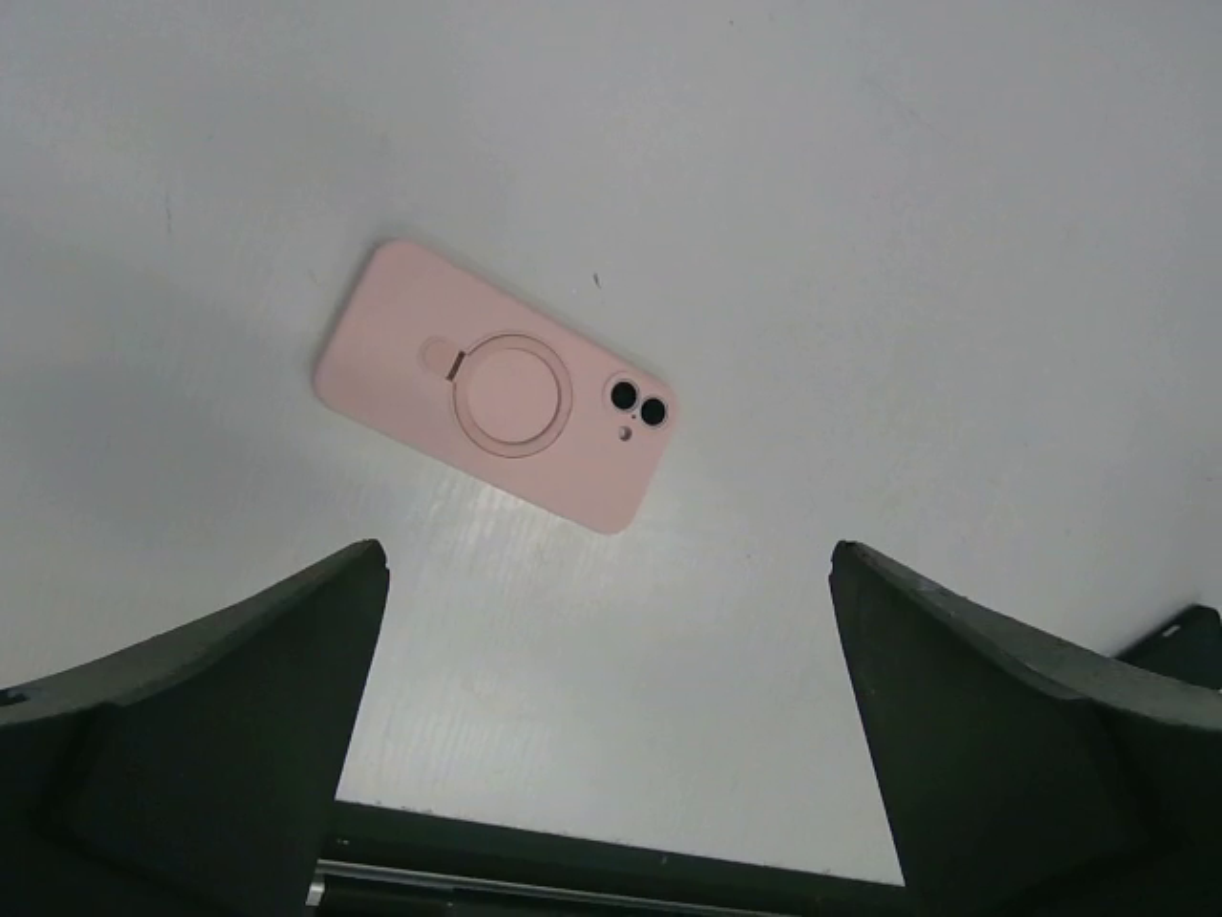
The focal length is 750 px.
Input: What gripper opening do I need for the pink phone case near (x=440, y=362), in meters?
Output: Something like 0.081 meters.
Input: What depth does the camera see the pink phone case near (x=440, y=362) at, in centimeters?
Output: Estimated at 33.4 centimeters.
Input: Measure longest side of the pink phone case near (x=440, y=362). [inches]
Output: That's around 6.4 inches.
